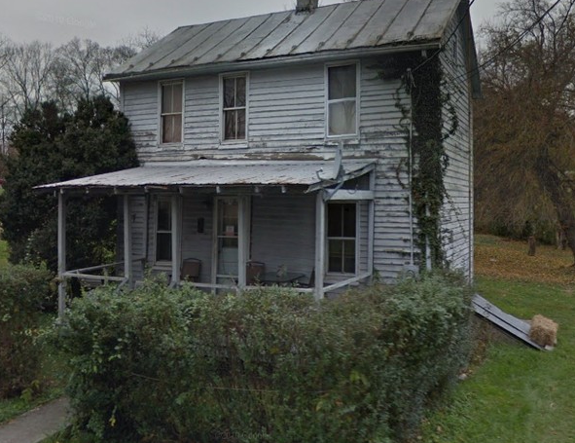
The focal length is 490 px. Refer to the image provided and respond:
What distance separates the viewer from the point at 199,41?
12464mm

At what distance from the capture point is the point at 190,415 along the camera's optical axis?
4635mm

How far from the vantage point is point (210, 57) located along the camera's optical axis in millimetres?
10978

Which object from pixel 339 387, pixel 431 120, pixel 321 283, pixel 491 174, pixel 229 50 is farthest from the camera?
pixel 491 174

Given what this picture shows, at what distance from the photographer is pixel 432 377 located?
5.24m

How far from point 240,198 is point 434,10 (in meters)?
5.85

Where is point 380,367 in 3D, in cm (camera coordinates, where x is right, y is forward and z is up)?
(80, 424, -124)

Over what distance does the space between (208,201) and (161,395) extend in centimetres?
687

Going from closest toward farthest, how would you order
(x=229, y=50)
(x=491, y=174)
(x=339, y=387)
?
1. (x=339, y=387)
2. (x=229, y=50)
3. (x=491, y=174)

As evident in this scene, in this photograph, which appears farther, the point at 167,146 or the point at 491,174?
the point at 491,174

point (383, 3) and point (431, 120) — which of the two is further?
point (383, 3)

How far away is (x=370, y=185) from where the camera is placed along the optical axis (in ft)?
31.8

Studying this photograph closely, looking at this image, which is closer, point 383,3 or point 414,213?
point 414,213

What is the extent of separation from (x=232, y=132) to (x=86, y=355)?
23.6 ft

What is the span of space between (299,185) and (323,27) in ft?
17.6

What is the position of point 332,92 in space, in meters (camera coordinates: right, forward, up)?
(0.92, 10.06, 2.66)

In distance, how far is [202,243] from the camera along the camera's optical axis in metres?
11.4

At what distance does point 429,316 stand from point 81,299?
3378 mm

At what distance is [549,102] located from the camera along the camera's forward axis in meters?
18.0

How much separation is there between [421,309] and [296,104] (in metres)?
6.55

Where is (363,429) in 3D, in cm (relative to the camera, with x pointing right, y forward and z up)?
(63, 414, -173)

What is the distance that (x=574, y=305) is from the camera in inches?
524

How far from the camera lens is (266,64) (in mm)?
10222
